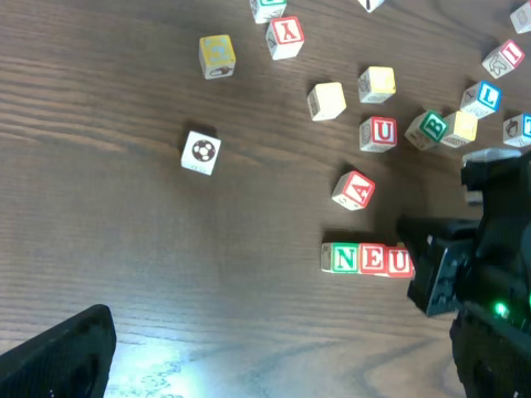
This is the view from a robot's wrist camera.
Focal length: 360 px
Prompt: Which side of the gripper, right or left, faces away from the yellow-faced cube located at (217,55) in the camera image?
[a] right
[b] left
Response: [a]

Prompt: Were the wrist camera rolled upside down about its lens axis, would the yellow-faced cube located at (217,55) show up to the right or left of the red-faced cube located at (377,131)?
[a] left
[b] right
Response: [b]

